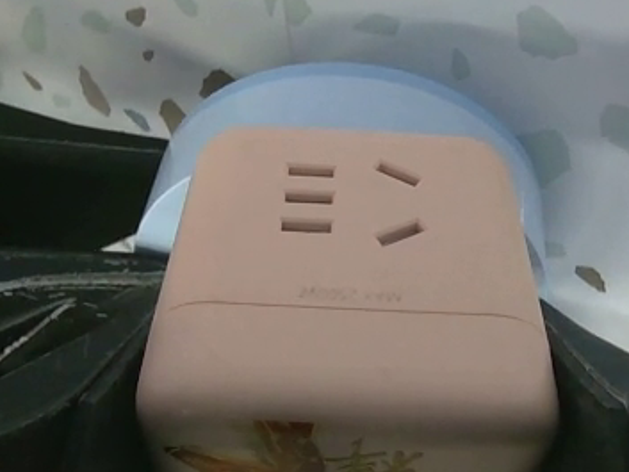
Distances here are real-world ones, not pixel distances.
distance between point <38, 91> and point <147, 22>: 8 centimetres
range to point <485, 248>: 11 centimetres
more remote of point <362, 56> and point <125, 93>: Point <125, 93>
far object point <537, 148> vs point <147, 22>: Point <147, 22>
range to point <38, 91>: 29 centimetres
